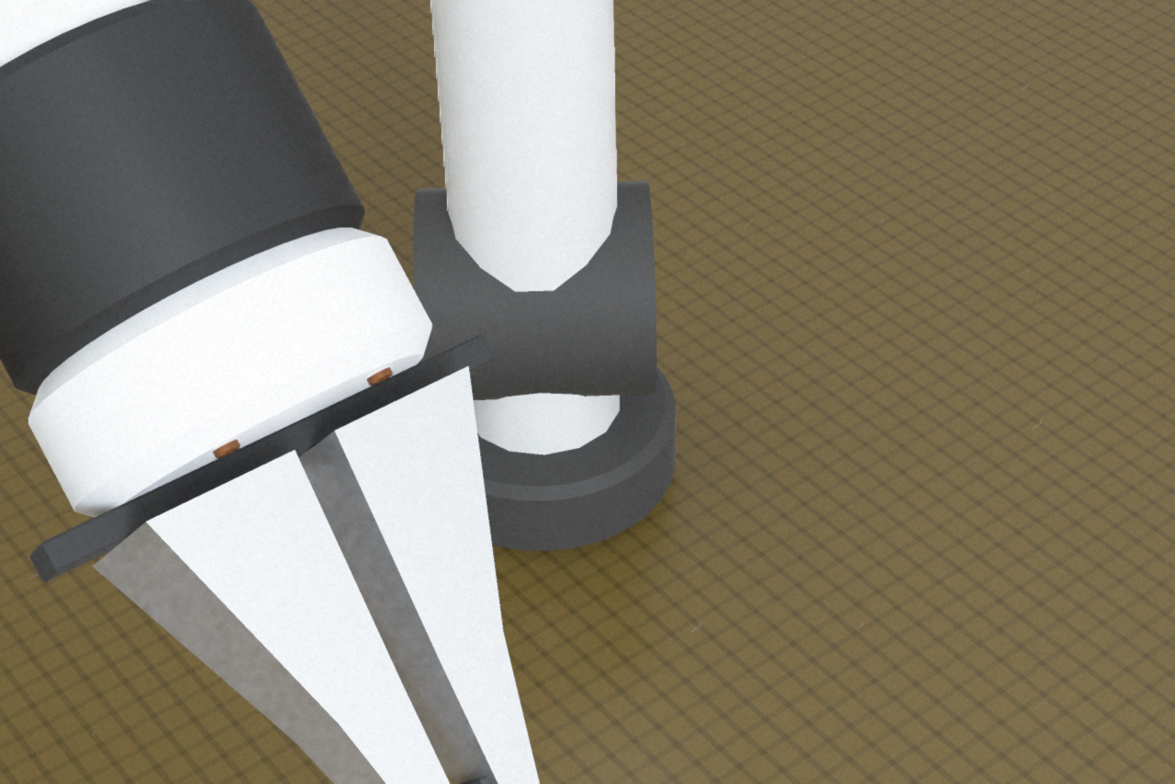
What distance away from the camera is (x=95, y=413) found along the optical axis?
38.6 centimetres

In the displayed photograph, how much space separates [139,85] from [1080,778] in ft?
1.638

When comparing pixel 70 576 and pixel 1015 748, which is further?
pixel 70 576

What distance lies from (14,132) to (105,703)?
0.461m

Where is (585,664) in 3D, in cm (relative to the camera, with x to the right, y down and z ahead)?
(-0.1, 10.2, 81.8)

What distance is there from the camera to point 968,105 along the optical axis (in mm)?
1102

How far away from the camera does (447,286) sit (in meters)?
0.803

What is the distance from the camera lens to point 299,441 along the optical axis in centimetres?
41.5

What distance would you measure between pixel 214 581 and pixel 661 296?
614mm

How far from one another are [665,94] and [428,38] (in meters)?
0.139

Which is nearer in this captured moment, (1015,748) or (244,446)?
(244,446)

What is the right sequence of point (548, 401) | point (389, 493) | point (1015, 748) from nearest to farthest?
point (389, 493) → point (1015, 748) → point (548, 401)

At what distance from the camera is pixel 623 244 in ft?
2.645

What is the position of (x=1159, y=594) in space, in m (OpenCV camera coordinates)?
(0.221, 0.078, 0.838)

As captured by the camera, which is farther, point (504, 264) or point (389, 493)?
point (504, 264)

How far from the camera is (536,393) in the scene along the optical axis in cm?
83.6

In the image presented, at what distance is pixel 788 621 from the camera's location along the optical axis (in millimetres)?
833

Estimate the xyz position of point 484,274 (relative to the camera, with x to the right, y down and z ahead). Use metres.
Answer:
(-0.038, -0.043, 0.803)

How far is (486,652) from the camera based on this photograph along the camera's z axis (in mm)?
413

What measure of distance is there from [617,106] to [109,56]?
735 millimetres

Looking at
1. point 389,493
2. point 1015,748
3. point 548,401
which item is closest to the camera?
point 389,493

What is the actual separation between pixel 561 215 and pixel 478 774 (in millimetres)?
393

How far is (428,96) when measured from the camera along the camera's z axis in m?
1.120
